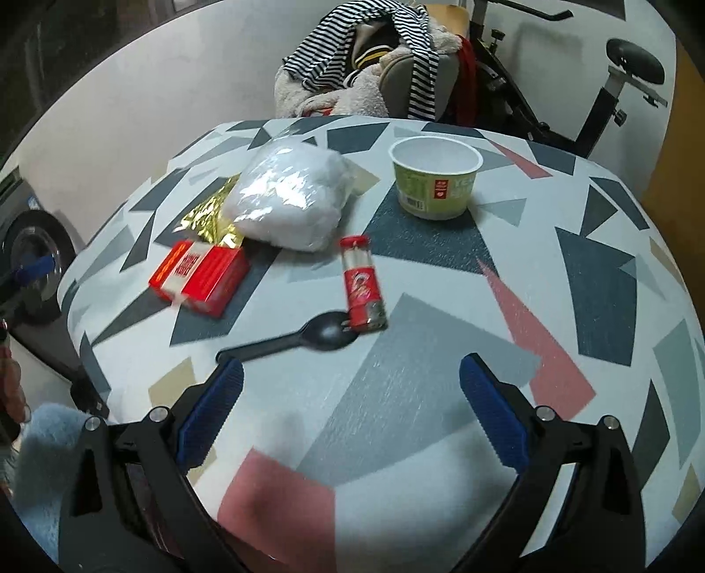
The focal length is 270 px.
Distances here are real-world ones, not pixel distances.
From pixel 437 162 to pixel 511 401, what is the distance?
241mm

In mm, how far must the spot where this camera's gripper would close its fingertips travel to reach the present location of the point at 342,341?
42

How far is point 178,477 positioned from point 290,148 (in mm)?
240

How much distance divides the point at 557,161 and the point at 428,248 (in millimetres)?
325

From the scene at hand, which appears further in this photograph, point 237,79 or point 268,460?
point 237,79

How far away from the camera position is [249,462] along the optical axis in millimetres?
126

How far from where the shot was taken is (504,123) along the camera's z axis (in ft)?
2.532

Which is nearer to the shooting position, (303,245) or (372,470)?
(372,470)

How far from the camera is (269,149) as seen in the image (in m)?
0.220

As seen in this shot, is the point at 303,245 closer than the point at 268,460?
No

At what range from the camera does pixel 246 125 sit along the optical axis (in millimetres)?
534

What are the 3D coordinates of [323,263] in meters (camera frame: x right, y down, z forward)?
(-0.024, -0.016, 0.217)

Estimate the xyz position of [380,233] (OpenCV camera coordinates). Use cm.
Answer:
(2.4, -4.2, 23.1)

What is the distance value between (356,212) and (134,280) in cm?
26.7

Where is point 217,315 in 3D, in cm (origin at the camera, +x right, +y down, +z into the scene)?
(-10.5, 2.5, 19.0)

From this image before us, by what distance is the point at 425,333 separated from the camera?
0.167 metres

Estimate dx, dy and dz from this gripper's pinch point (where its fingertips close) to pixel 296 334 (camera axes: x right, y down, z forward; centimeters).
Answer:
(-3.9, -0.2, 4.8)

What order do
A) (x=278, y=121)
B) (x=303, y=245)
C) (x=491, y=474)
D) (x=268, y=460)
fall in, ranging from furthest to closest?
(x=278, y=121), (x=303, y=245), (x=268, y=460), (x=491, y=474)

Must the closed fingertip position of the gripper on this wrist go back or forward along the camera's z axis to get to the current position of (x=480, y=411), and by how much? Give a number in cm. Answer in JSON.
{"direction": "back", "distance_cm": 4.3}

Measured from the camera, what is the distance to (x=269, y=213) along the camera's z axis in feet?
0.629

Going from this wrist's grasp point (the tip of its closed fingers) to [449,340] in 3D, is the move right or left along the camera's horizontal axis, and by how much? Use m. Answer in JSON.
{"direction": "right", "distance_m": 0.060}

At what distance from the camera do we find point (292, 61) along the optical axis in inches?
26.93

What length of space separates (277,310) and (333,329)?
0.154 feet

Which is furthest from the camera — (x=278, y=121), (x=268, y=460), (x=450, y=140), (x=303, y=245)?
(x=278, y=121)

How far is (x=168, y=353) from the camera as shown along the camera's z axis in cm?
17.8

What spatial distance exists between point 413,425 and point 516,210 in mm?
226

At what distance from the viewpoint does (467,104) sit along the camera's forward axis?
0.677 metres
